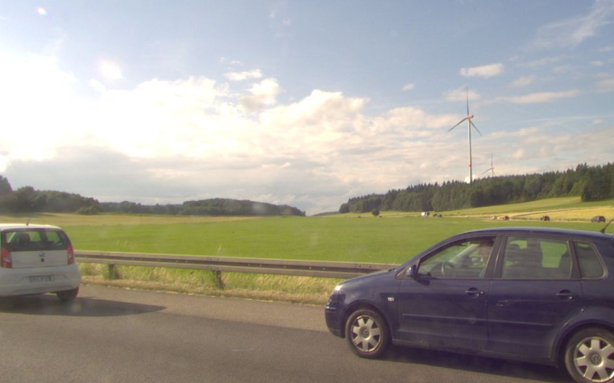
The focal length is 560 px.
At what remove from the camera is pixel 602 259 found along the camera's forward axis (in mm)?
5414

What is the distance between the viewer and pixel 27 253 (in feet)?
35.2

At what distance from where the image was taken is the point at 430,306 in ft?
18.4

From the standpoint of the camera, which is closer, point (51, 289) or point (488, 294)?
point (488, 294)

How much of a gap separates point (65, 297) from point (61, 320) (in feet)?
8.34

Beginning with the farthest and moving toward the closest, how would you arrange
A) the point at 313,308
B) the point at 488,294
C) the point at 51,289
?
1. the point at 51,289
2. the point at 313,308
3. the point at 488,294

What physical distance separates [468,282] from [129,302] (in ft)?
24.7

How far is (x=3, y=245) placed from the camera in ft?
34.6

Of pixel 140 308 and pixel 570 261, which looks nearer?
pixel 570 261

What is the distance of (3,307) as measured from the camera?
35.3 ft

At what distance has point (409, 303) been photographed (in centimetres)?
580

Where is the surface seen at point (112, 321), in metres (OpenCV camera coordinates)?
(-2.89, 1.91, 8.96)

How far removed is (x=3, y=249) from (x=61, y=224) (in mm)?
1375

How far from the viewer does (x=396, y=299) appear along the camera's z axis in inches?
228

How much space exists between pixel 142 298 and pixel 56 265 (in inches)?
64.6

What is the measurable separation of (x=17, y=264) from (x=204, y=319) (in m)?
3.77

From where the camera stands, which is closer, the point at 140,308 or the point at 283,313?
the point at 283,313

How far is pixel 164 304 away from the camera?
1080 centimetres

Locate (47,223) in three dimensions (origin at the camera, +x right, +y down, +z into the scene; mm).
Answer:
(-4999, 617, 11880)

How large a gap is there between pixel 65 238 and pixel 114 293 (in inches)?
68.9

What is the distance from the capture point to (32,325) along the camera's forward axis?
868 cm

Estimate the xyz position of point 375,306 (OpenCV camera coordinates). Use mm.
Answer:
(797, 1275, 6360)

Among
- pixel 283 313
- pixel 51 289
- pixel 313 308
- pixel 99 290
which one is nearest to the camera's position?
pixel 283 313
